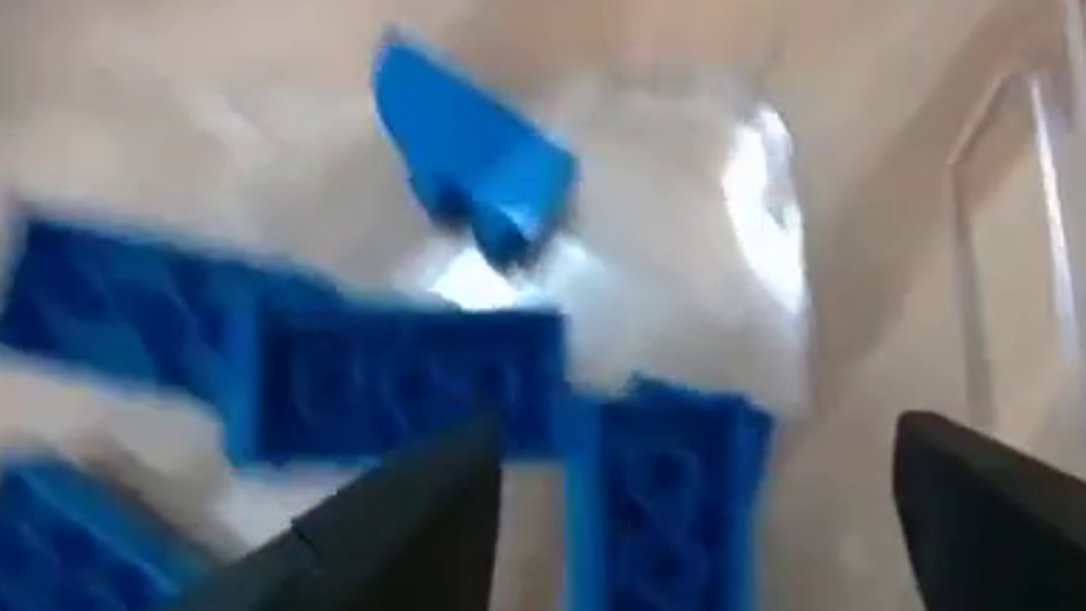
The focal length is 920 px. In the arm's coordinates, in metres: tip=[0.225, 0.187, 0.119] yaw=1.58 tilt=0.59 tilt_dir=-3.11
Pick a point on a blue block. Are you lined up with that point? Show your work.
Blue block: at (660, 445)
Going straight down, the gripper lands at: (677, 472)
Gap right in the picture ≈ -0.003 m
Gap up in the picture ≈ 0.004 m
Picture right, in the arm's axes = (cos(yaw), sin(yaw)) = (cos(1.58), sin(1.58)) = (-0.009, 1.000)
Picture up, in the arm's axes = (-sin(yaw), cos(yaw)) = (-1.000, -0.009)
Move = gap right × picture right + gap up × picture up = -0.003 × (-0.009, 1.000) + 0.004 × (-1.000, -0.009) = (-0.004, -0.003) m
Target = tip + move = (0.225, 0.187) + (-0.004, -0.003) = (0.221, 0.184) m
Distance to move = √((-0.004)² + (-0.003)²) = 0.005 m
Lined up (within 0.02 m)? 0.005 < 0.02, so yes
